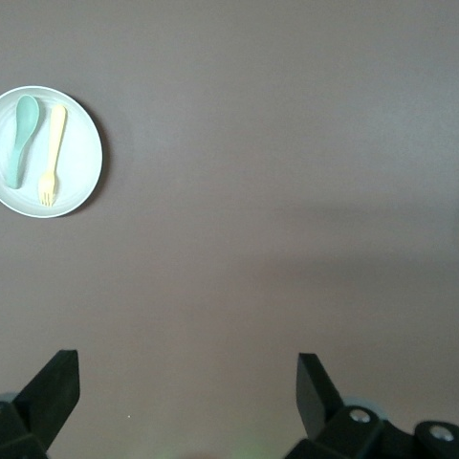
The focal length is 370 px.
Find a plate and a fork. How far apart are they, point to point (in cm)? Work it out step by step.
Plate: at (80, 157), depth ≈ 58.6 cm
Fork: at (59, 114), depth ≈ 57.0 cm
Difference in the image plane ≈ 6.9 cm
Depth difference = 58.6 − 57.0 = 1.6 cm
Total distance = √(difference in the image plane² + depth difference²) = √(6.9² + 1.6²) = 7.1 cm
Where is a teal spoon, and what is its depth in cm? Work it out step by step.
Position in the image: (28, 107)
Edges: (16, 189), (29, 96)
Size in pixels = √((29 − 16)² + (189 − 96)²) = 94 px
True size ≈ 14.6 cm
Depth = focal length × true size / size in pixels = 370 × 14.6 / 94 = 57.5 cm
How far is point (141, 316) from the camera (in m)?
0.63
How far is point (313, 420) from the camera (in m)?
0.12
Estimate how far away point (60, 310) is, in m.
0.64
